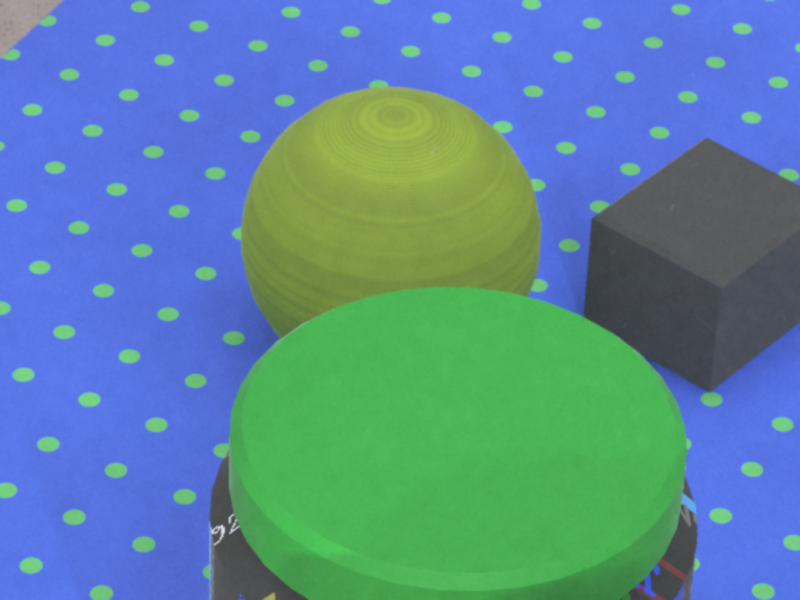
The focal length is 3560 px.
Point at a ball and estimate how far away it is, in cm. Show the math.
Position in the image: (386, 206)
Edges: (241, 227), (529, 178)
Size in pixels = sqrt((529 - 241)**2 + (227 - 178)**2) = 292 px
True size ~ 6.4 cm
Depth = focal length * true size / size in pixels = 3560 * 6.4 / 292 = 78.0 cm
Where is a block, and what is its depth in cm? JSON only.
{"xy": [698, 264], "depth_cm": 78.7}
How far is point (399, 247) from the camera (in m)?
0.757
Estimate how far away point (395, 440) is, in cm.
58.6
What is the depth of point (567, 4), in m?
0.923
